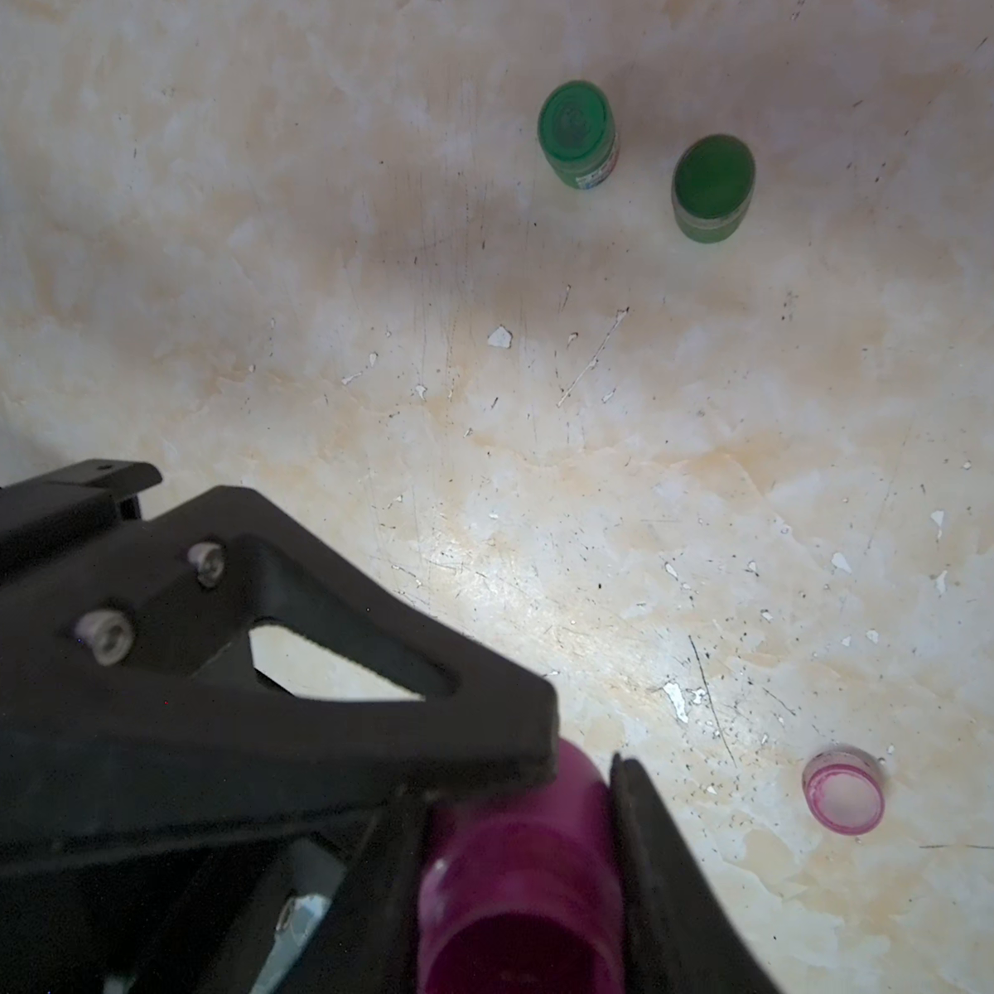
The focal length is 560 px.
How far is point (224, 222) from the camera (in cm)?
35.4
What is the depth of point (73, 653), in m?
0.071
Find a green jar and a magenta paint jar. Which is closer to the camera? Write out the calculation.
Green jar: at (579, 147), depth ≈ 24.9 cm
Magenta paint jar: at (524, 864), depth ≈ 7.4 cm
Depths: 7.4 < 24.9
Closer: magenta paint jar
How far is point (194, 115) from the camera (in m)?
0.352
